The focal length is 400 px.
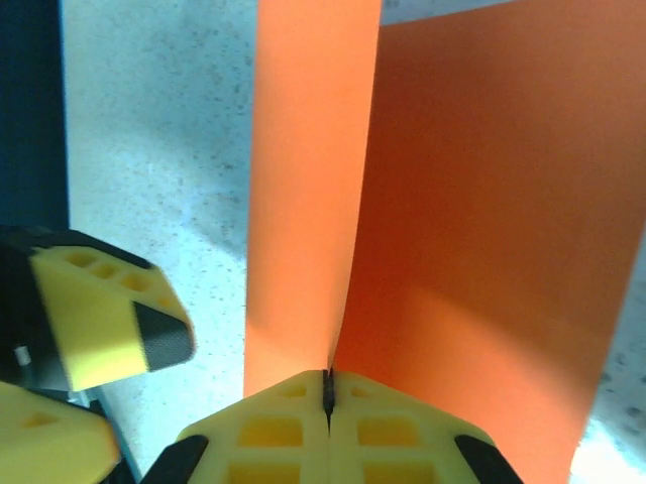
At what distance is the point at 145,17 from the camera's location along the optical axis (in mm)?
279

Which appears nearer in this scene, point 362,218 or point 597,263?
point 597,263

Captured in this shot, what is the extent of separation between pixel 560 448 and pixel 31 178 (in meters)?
0.708

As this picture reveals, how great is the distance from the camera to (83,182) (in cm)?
48.0

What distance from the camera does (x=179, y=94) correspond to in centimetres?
24.5

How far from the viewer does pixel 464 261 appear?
0.110m

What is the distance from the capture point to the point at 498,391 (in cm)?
10.6

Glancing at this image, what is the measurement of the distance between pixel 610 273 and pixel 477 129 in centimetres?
4.7

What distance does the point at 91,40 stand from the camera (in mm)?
400

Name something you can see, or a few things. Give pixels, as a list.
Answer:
- sheet (304,202)

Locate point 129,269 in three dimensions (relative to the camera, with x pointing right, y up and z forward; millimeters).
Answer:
(-73, -9, 148)

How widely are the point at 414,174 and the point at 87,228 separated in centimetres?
48.7

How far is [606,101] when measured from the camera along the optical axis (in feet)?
0.271

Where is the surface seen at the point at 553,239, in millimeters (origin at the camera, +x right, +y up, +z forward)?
(54, 2, 92)

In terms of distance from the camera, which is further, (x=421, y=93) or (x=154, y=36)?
(x=154, y=36)

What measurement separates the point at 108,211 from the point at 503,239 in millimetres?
399

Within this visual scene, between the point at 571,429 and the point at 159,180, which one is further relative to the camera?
the point at 159,180

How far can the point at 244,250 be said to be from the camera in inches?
7.88
